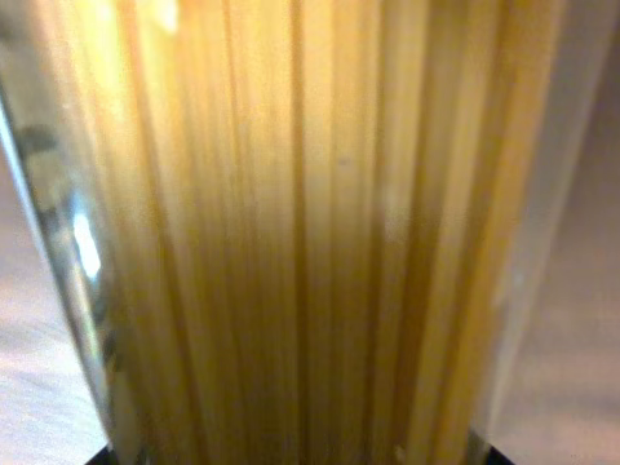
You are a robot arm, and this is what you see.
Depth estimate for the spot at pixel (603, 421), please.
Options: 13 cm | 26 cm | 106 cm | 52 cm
13 cm
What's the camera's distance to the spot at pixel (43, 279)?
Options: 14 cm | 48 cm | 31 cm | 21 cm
14 cm
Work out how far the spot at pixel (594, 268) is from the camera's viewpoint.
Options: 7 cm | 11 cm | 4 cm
11 cm
